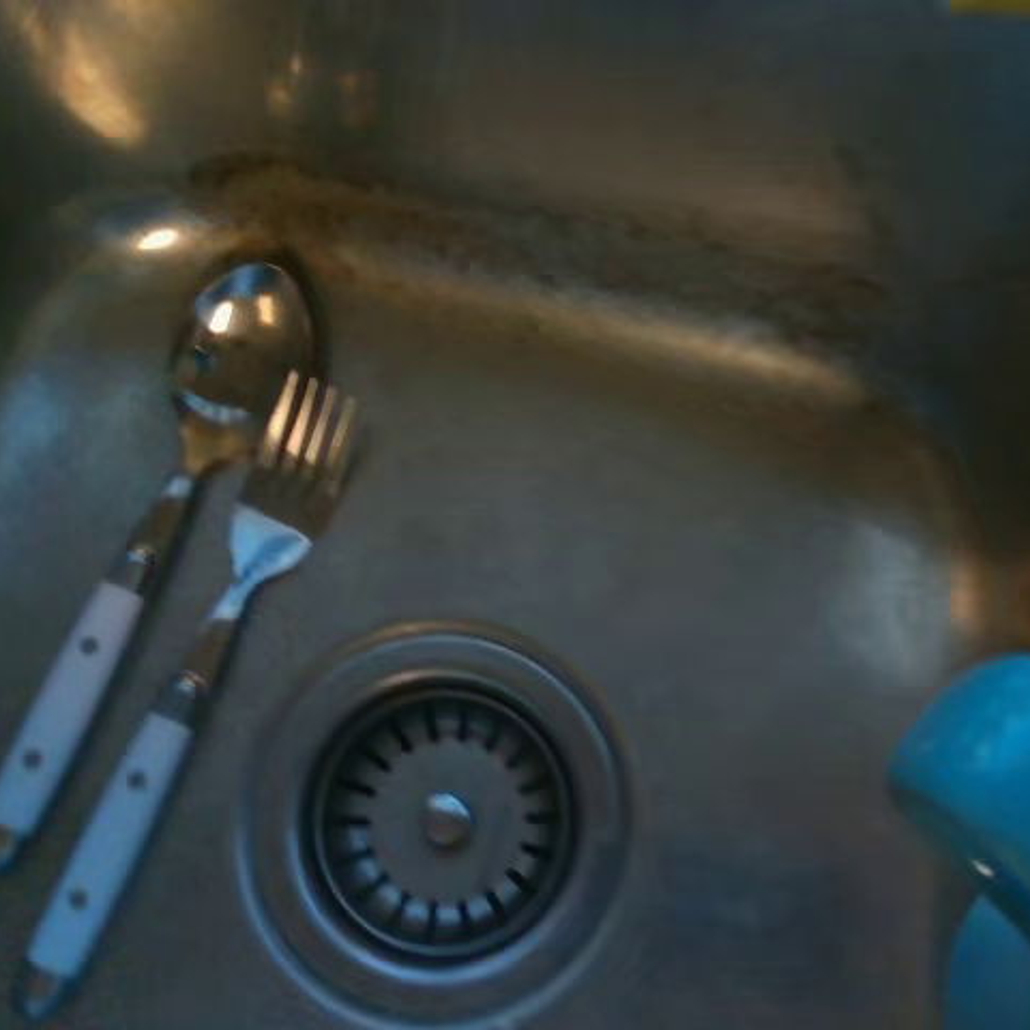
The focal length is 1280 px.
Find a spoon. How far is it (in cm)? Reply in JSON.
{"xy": [219, 389], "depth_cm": 43.4}
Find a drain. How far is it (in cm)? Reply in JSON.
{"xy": [443, 810], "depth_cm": 41.0}
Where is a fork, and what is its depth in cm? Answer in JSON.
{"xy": [277, 481], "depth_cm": 43.1}
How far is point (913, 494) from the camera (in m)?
0.448
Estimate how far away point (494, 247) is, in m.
0.444
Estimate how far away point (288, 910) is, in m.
0.401
